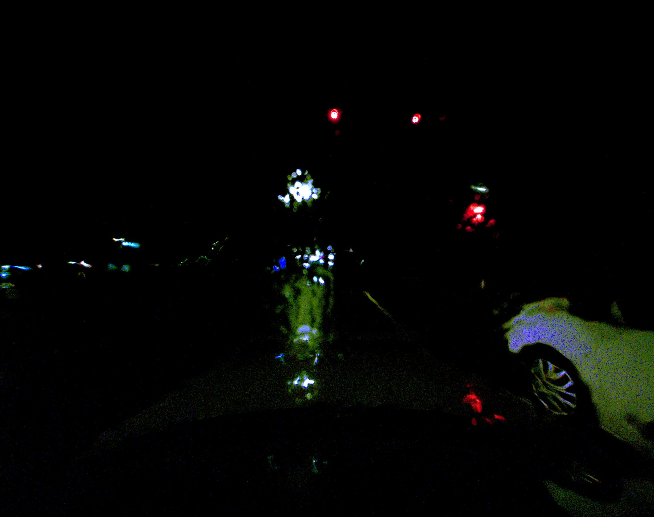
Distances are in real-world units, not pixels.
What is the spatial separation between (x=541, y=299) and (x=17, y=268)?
174 feet

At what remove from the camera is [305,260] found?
28.5 m

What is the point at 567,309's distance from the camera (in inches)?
85.0

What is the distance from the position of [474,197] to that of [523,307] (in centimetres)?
806

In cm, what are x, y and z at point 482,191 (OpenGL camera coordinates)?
(533, 228, -865)

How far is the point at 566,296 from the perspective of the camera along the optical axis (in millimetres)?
2218

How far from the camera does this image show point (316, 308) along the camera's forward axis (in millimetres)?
7580

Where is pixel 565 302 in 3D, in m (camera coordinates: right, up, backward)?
(2.09, -0.40, -2.18)

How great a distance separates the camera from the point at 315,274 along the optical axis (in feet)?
93.2

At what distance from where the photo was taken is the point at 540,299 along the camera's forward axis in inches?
94.6

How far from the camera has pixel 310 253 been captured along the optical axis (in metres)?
28.6

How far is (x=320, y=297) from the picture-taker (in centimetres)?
925

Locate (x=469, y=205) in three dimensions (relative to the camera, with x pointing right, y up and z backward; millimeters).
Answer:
(5381, 1996, -9523)

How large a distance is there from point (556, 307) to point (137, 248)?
77.3 ft

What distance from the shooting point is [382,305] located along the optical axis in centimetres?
778
